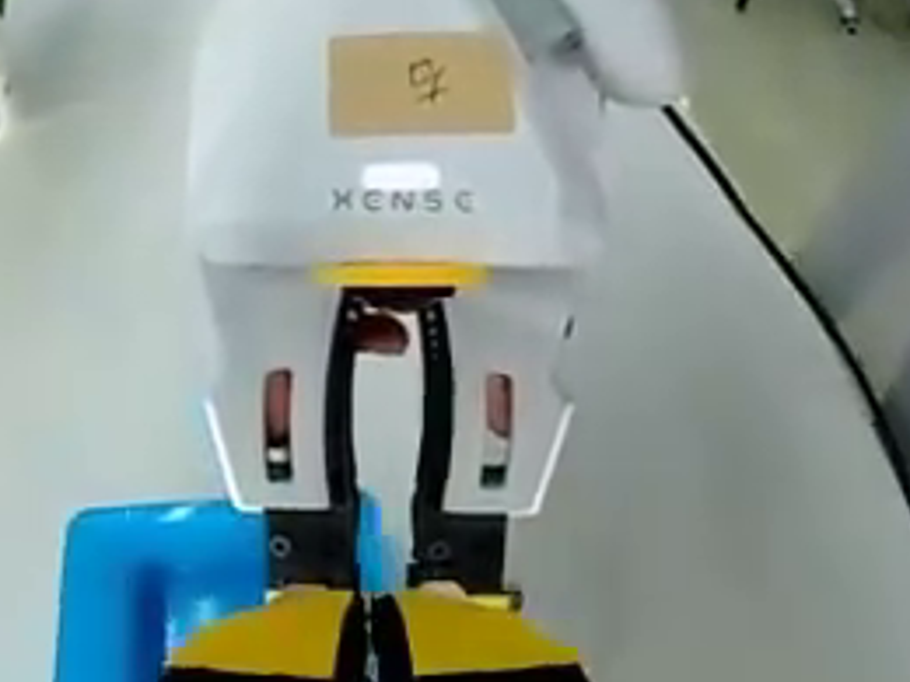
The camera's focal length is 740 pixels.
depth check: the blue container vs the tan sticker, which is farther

The blue container is the more distant one.

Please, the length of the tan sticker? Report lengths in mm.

I'd guess 25 millimeters.

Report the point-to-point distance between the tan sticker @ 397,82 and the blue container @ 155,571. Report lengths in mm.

About 266 millimeters.

